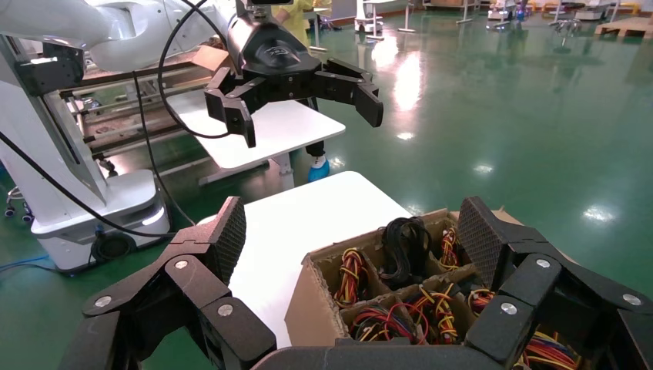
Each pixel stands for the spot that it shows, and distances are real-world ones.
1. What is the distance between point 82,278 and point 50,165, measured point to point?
0.62 meters.
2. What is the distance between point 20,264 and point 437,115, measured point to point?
3.26 meters.
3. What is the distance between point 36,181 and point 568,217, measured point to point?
2.72 meters.
